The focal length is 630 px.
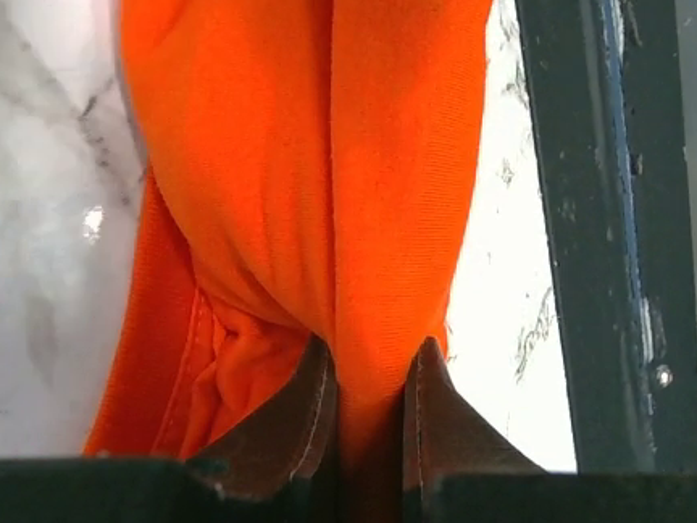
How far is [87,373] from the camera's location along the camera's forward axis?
14.8 centimetres

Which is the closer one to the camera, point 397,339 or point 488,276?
point 397,339

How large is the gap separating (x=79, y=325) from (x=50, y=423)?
22 millimetres

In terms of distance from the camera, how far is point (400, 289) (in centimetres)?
11.1

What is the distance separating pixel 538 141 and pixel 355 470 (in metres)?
0.175

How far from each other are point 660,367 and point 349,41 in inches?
11.02

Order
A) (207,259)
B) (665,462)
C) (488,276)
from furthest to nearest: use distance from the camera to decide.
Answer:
(665,462) → (488,276) → (207,259)

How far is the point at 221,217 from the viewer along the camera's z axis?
0.424 ft

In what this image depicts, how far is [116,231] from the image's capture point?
0.150 metres

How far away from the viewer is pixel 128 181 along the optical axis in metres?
0.150

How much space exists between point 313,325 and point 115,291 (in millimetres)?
55

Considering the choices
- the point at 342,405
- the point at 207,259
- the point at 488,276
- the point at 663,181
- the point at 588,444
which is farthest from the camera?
the point at 663,181

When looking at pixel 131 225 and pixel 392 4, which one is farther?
pixel 131 225

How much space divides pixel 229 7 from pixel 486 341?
15.3cm

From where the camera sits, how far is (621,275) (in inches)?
11.48

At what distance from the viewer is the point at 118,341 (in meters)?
0.151

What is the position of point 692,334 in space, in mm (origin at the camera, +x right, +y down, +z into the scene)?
(197, 42, 343)

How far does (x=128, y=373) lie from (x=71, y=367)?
0.039 feet

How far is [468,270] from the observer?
22.5cm

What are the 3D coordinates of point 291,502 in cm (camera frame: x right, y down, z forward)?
(-0.6, 2.5, 6.4)

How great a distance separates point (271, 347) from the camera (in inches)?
5.88

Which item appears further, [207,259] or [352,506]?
[207,259]

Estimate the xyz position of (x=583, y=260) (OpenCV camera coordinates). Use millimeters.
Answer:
(104, 0, 271)
